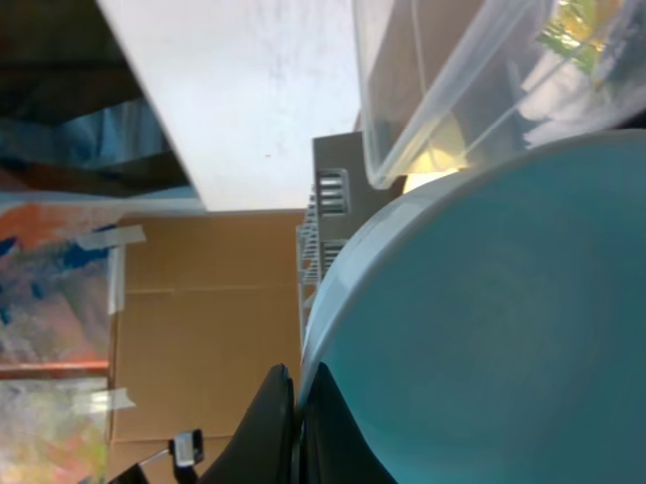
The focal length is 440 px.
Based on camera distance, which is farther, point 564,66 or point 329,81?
point 329,81

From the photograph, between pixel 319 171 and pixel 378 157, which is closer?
pixel 378 157

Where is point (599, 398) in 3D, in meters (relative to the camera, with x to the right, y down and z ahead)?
(0.089, 0.051, 0.147)

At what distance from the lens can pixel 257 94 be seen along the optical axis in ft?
2.292

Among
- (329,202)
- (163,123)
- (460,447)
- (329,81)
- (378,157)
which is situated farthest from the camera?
(163,123)

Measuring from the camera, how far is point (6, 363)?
1067mm

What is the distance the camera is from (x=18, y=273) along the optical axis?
1093 mm

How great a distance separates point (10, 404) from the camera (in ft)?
3.475

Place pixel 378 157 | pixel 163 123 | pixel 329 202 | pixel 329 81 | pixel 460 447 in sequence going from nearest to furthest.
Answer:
pixel 460 447 < pixel 378 157 < pixel 329 202 < pixel 329 81 < pixel 163 123

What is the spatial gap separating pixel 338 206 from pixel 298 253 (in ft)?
1.951

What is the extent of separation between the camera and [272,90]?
0.694m

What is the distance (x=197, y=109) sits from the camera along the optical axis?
72.8cm

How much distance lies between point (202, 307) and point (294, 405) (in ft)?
3.667

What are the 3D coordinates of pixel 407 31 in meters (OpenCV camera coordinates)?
(0.045, -0.114, 0.238)

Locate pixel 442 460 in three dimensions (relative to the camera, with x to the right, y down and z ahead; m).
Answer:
(0.040, 0.075, 0.151)

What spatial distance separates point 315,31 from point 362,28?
1.210ft

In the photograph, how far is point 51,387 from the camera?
1.076m

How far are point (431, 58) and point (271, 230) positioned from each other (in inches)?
38.70

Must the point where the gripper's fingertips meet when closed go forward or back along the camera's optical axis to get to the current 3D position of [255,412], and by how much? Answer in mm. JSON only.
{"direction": "back", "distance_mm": 22}

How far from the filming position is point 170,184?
112.1 cm

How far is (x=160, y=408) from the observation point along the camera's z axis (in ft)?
3.580

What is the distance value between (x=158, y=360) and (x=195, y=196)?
444 mm

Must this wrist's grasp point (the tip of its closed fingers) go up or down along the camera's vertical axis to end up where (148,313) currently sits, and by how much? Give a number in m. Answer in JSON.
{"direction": "down", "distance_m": 0.156}

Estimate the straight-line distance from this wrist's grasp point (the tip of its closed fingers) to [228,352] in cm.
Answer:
108.6

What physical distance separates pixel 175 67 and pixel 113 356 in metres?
0.806

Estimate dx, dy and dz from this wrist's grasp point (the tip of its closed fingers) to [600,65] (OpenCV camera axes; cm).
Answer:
(10.5, -9.7, 6.6)
